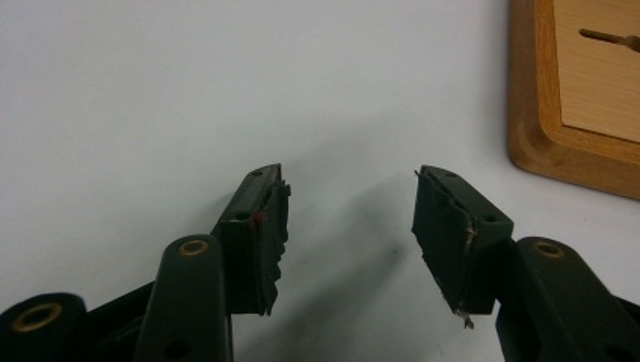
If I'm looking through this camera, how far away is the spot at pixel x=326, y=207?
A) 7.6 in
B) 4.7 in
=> B
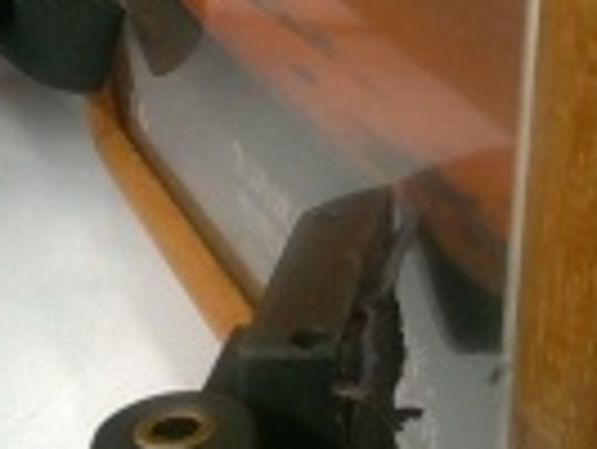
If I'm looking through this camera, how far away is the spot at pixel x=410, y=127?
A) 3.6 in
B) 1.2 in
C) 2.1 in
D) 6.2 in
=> A
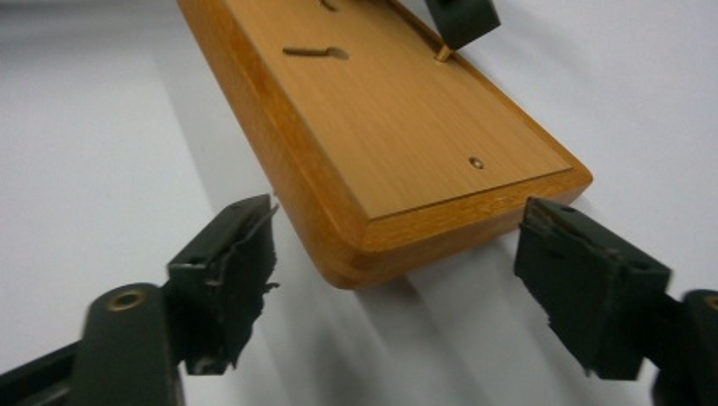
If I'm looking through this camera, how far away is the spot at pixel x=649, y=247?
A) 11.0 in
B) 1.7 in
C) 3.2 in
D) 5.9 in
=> D
